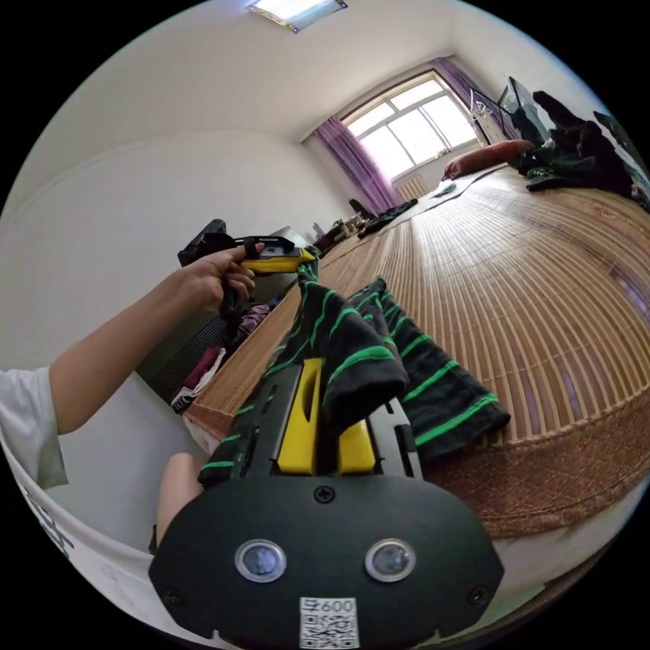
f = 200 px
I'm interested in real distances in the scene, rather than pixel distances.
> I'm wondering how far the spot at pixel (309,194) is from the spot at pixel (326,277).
~290.0 cm
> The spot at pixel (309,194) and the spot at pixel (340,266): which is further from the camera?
the spot at pixel (309,194)
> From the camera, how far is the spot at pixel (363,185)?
~364.1 cm
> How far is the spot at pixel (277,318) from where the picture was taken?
~93.2 cm
